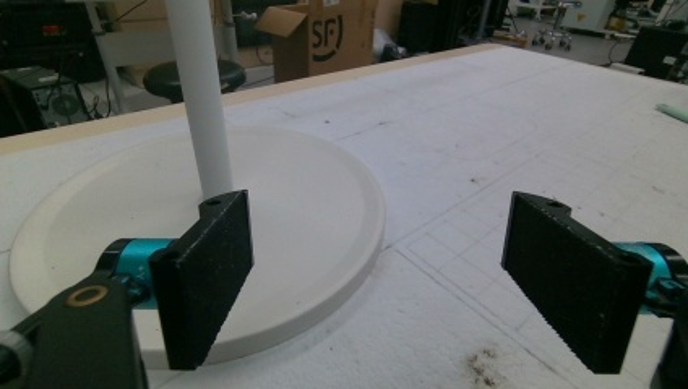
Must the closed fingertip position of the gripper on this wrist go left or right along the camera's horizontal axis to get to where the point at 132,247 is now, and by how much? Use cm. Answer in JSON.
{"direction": "left", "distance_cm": 5.6}

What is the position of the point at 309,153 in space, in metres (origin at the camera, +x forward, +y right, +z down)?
(0.273, -0.027, -0.032)

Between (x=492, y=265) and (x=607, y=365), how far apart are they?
5.42 inches

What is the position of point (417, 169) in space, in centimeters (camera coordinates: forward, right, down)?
(28.5, 5.9, -2.0)

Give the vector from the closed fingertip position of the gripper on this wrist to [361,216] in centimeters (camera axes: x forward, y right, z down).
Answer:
(10.0, 0.1, 0.6)

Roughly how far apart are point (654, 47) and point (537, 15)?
207.6cm

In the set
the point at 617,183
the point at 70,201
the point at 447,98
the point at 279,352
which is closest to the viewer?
the point at 279,352

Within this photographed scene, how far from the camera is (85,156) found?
0.277 meters

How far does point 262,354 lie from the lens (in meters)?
0.150

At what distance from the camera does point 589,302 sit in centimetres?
7.0

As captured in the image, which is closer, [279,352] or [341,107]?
[279,352]

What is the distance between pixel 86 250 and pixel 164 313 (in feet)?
0.481

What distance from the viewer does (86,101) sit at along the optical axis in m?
1.856

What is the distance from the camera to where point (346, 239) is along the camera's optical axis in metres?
0.197

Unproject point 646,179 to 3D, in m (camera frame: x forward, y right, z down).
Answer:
(0.291, 0.252, -0.013)

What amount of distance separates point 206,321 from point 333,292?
0.098 m

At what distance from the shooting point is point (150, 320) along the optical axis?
140mm

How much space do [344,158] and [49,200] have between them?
190 millimetres

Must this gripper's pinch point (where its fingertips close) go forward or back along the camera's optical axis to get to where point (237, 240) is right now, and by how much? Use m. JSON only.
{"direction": "back", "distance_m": 0.020}

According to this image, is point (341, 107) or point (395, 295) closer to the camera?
point (395, 295)

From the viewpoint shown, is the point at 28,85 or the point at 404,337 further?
the point at 28,85

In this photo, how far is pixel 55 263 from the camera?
0.169 m

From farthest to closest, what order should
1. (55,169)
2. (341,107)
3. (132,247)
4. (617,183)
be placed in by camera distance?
1. (341,107)
2. (617,183)
3. (55,169)
4. (132,247)

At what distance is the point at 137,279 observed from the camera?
2.89 inches

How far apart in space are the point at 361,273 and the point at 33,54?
2.721 m

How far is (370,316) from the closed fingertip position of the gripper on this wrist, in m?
0.075

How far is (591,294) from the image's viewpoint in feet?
0.227
